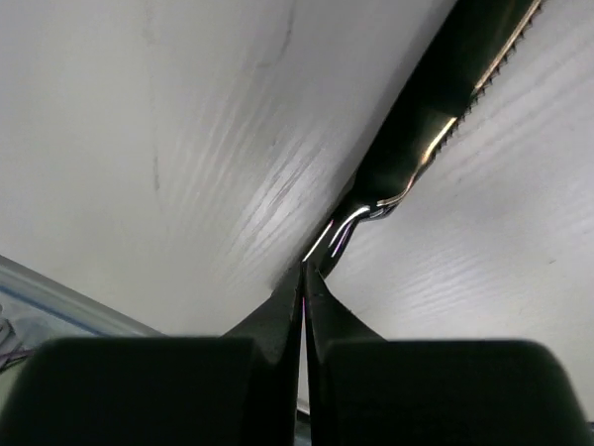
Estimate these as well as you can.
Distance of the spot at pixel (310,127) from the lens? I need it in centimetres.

12.6 centimetres.

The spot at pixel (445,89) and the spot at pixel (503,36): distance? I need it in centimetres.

1.8 centimetres.

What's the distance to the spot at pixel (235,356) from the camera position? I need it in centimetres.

3.5 centimetres.

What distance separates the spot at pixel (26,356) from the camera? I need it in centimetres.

55.8 centimetres.

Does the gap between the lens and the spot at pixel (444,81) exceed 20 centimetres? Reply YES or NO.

NO.

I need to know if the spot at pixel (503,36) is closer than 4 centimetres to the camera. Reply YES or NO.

NO.

